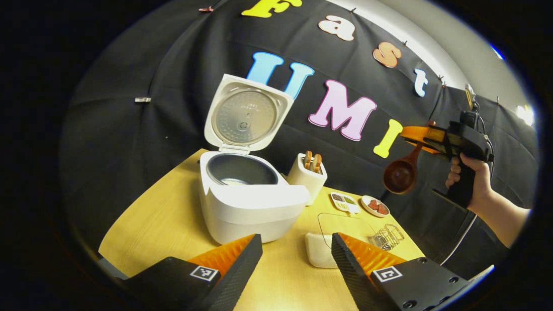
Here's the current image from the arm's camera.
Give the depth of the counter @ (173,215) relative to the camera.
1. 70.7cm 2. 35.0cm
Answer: 2
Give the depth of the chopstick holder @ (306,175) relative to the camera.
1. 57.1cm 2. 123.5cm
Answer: 1
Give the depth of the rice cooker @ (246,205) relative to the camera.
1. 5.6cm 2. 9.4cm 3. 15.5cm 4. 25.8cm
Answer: 4
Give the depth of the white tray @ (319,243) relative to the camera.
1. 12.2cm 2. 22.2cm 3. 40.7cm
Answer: 3
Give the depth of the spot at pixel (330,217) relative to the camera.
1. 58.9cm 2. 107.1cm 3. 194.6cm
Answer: 1
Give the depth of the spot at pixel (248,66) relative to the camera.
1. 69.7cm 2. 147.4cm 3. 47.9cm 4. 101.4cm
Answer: 1
